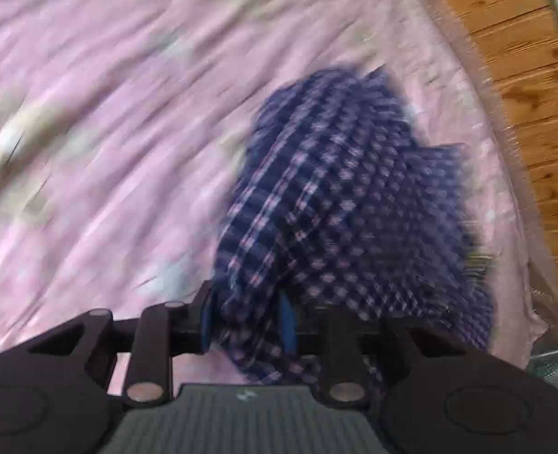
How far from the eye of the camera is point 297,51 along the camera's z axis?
0.230 metres

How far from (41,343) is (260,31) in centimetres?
22.2

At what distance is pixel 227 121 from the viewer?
177 mm

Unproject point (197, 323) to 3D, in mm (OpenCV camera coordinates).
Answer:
(-24, 29, 96)

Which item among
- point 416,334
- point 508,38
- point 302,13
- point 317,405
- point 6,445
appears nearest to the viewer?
point 6,445

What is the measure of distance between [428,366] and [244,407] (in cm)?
4.1

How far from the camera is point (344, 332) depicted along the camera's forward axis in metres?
0.089

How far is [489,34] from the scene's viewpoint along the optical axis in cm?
36.8

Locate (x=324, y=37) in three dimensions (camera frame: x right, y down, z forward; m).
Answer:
(0.042, -0.160, 0.256)

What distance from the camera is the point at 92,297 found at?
4.72 inches

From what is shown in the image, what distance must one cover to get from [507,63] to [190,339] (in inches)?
21.71

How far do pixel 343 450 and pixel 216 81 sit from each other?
182mm

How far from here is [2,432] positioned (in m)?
0.035

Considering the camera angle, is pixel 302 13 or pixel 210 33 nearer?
pixel 210 33

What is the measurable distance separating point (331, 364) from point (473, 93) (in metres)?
0.537

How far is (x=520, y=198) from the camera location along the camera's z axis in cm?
53.5

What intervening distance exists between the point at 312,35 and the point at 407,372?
25.8 centimetres

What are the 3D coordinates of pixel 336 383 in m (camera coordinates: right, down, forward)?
(0.012, 0.032, 0.064)

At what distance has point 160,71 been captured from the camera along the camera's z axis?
15.2cm

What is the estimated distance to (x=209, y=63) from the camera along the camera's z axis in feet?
0.574

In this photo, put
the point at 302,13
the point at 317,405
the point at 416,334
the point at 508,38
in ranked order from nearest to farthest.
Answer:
the point at 317,405, the point at 416,334, the point at 302,13, the point at 508,38

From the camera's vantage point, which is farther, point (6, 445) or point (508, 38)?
point (508, 38)

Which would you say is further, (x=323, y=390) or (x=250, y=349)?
(x=250, y=349)
